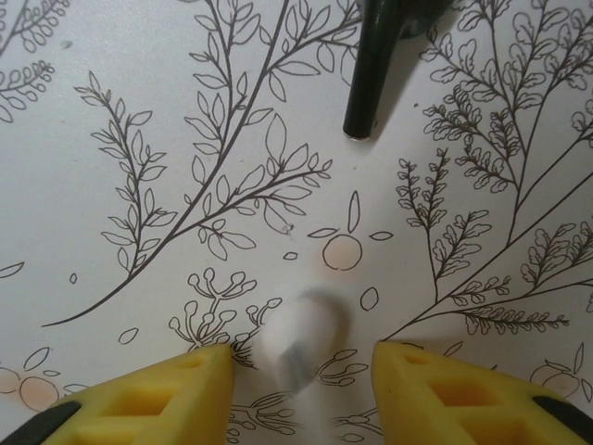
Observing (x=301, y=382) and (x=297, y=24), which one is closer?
(x=297, y=24)

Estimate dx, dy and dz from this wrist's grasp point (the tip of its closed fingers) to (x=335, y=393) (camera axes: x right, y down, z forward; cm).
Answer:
(0.9, 1.0, 0.4)

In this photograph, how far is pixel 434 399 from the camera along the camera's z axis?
0.06m

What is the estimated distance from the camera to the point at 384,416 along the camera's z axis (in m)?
0.09

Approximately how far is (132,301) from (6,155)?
1.65 inches

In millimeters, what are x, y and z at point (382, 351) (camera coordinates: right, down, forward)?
(20, 31, 85)

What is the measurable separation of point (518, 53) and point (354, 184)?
0.04 meters

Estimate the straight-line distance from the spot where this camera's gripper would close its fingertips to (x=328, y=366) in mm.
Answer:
7

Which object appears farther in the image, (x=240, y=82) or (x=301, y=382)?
(x=301, y=382)

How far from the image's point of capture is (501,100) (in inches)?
2.75

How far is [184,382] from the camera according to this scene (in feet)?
0.23

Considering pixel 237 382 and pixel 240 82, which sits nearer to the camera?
pixel 240 82

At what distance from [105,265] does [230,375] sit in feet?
0.13

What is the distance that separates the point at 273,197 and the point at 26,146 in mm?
53

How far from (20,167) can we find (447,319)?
0.10 metres

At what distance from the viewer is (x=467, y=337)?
8.9cm

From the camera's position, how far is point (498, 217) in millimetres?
78

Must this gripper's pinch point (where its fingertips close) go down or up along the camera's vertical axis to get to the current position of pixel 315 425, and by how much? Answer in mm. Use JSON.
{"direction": "down", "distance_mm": 22}

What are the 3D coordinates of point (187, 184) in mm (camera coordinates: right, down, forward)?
(-24, -8, 78)

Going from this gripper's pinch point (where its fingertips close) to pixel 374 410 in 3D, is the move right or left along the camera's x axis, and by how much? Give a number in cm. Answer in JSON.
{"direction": "right", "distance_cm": 2.0}

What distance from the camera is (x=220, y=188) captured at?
0.256 feet

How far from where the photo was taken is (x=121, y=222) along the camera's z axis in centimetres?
8.1

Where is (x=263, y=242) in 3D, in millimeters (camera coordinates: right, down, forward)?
(-8, 5, 82)

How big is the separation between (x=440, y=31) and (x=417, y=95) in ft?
0.04

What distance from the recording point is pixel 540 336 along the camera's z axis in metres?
0.09
